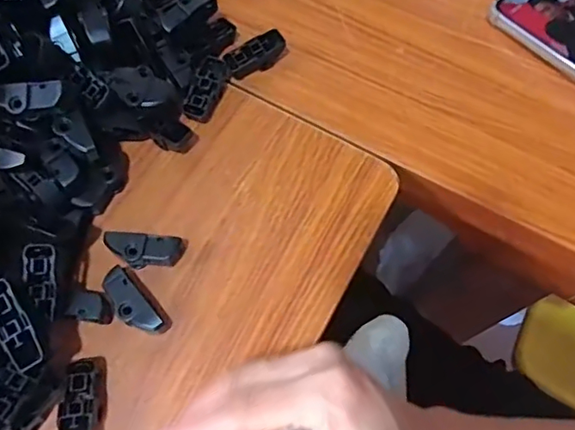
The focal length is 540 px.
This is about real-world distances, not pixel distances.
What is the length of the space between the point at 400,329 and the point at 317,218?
0.130m

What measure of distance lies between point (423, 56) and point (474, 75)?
1.67 inches

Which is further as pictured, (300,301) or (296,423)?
(300,301)

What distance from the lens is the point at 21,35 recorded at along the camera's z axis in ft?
1.117

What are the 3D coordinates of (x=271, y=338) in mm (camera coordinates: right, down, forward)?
(-10, 74, 328)

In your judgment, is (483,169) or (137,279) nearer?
(137,279)

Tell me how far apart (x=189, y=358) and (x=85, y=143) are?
0.142 metres

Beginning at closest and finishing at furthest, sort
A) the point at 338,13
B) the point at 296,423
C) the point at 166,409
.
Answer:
the point at 296,423, the point at 166,409, the point at 338,13

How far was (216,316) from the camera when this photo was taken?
0.333 meters

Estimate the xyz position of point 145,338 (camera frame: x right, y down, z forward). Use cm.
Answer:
(-8.4, 7.3, 32.7)

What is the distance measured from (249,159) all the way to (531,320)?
1.442 ft

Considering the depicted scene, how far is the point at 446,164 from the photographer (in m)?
0.380

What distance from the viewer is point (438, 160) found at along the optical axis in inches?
14.97

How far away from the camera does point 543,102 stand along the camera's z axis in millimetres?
403

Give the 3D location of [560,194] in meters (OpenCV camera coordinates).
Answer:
(0.191, -0.015, 0.375)

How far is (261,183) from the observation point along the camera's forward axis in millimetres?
367

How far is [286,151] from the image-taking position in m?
0.377

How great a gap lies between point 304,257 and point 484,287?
423 mm

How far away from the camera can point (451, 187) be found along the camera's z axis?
0.374 meters

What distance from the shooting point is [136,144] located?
378mm

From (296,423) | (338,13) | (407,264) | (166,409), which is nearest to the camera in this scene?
(296,423)

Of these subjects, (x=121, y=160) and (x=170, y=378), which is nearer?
(x=170, y=378)

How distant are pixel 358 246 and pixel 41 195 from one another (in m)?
0.202
